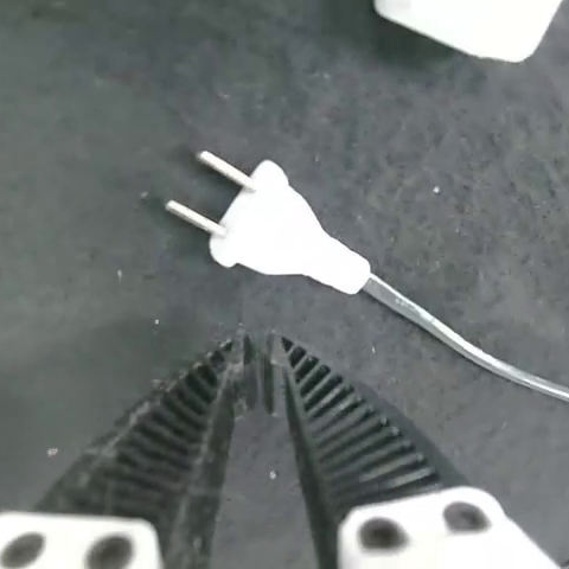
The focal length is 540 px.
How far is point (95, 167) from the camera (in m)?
0.113
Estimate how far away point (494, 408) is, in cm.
19.6
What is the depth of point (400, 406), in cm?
18.0
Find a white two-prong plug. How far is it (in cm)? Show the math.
Position in the image: (269, 231)
Edge pixels: (234, 265), (304, 199)
Apparent size = √((304 - 234)² + (265 - 199)²) = 96 px
Actual size ≈ 2.3 cm
Depth = focal length × actual size / apparent size = 540 × 2.3 / 96 = 12.9 cm
